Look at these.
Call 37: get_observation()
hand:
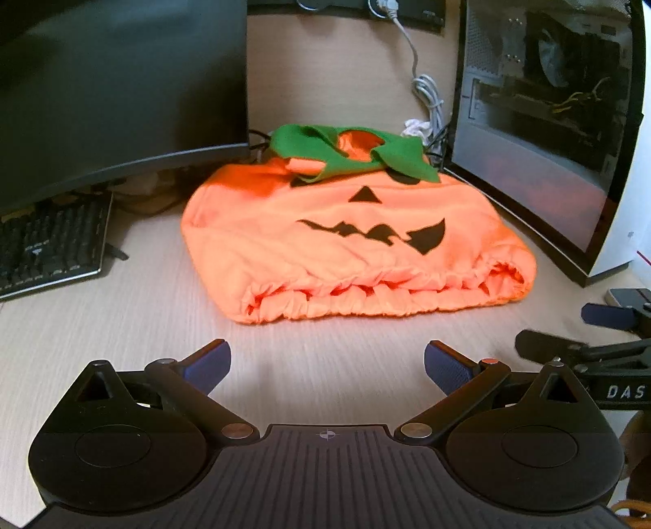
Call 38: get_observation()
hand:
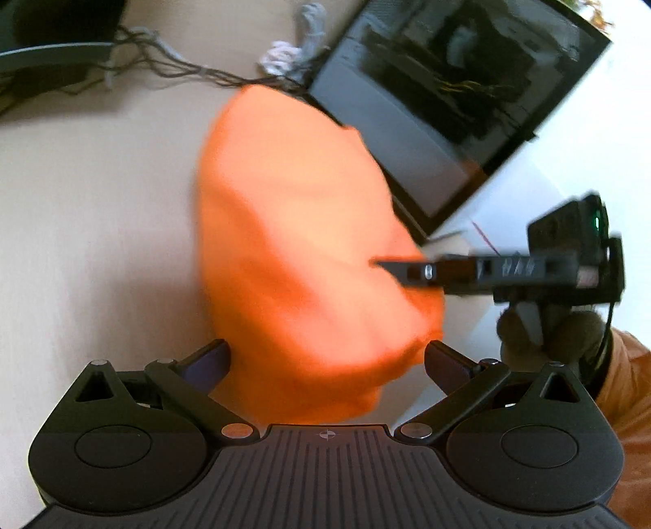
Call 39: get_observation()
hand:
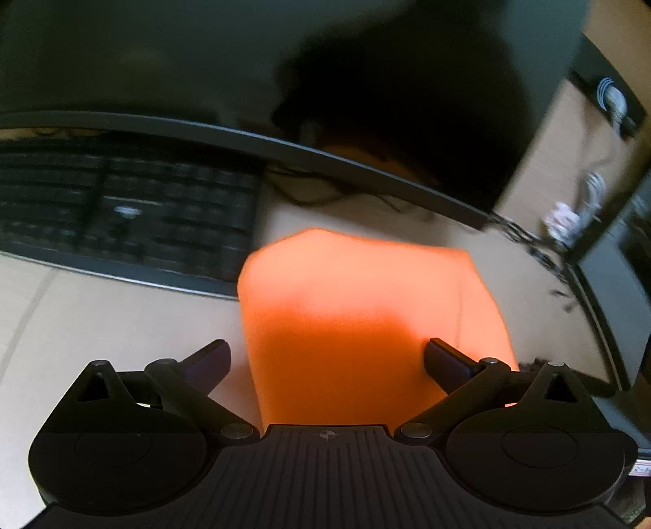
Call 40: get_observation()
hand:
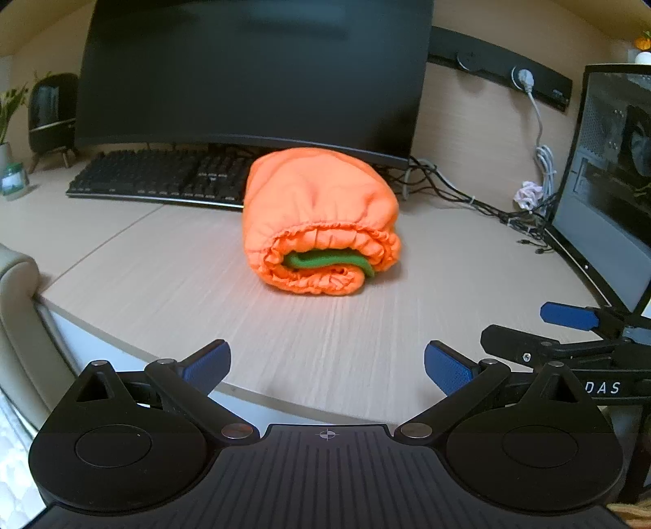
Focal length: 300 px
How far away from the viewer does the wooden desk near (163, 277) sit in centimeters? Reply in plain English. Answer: The distance between the camera and the wooden desk near (163, 277) comes out to 28.7 cm.
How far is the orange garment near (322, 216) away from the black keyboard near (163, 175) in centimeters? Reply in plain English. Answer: The distance separating the orange garment near (322, 216) and the black keyboard near (163, 175) is roughly 35.8 cm.
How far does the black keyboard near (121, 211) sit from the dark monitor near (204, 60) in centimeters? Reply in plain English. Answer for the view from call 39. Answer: Between the dark monitor near (204, 60) and the black keyboard near (121, 211), the distance is 13.3 cm.
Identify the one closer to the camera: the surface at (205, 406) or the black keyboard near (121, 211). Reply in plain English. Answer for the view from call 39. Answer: Weighing the surface at (205, 406) against the black keyboard near (121, 211) for camera distance, the nearer is the surface at (205, 406).
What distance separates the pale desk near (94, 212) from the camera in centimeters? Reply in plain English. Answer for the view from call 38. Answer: The photo places the pale desk near (94, 212) at a depth of 18.6 cm.
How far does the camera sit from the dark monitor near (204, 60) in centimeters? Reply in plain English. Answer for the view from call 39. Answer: The z-distance from the camera to the dark monitor near (204, 60) is 16.0 cm.
